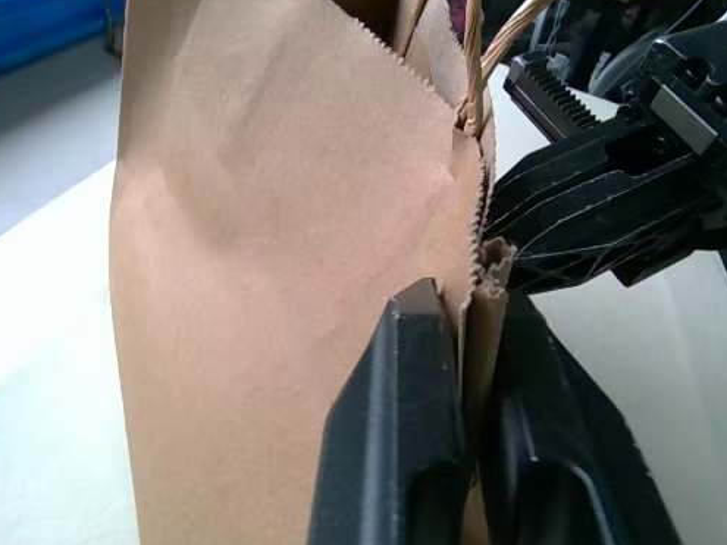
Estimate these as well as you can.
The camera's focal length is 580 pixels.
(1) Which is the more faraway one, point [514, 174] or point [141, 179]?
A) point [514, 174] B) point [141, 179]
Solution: B) point [141, 179]
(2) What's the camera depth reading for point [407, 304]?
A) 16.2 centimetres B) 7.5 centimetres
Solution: B) 7.5 centimetres
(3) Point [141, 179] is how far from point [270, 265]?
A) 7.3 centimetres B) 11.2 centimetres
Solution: B) 11.2 centimetres
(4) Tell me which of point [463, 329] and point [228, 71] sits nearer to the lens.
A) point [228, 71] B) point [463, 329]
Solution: B) point [463, 329]
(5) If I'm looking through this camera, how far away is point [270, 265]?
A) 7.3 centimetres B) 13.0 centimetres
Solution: B) 13.0 centimetres
